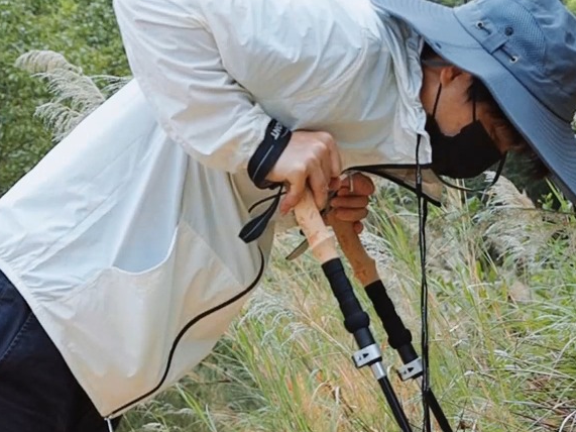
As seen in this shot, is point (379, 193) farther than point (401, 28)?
Yes

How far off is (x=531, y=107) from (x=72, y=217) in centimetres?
94

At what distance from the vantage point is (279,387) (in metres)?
4.46

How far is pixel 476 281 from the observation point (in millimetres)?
4458

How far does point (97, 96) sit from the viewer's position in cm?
521

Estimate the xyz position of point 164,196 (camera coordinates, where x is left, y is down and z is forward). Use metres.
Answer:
(0.25, -0.04, 2.73)

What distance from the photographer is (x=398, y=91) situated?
2.69 meters

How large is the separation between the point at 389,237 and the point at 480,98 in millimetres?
2267

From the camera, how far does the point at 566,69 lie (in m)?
2.69

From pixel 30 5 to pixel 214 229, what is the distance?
409 inches

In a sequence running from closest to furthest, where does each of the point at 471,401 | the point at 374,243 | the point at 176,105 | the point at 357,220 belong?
the point at 176,105, the point at 357,220, the point at 471,401, the point at 374,243

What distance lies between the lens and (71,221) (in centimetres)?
269

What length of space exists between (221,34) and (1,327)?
2.39 feet

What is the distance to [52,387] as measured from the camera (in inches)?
107

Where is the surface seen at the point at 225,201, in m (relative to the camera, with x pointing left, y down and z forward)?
(0.13, -0.03, 2.74)

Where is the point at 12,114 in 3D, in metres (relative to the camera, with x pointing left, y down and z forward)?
(1.74, -0.64, 8.45)

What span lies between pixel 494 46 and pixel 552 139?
219mm

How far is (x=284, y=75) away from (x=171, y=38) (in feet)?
0.76

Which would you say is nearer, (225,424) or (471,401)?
(471,401)

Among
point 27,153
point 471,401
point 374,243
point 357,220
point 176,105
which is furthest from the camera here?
point 27,153

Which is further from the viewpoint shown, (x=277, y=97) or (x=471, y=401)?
(x=471, y=401)

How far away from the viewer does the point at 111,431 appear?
2945mm

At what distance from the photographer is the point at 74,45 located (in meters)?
9.84
